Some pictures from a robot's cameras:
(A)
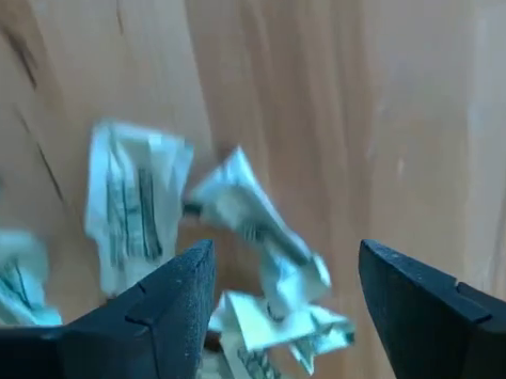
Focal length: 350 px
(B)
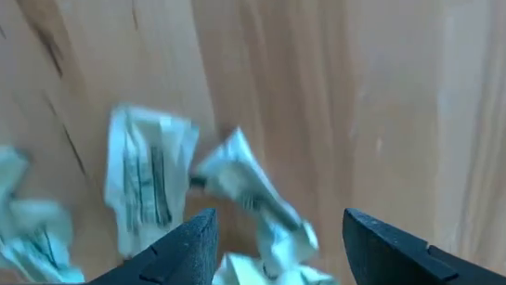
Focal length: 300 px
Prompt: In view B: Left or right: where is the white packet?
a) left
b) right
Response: a

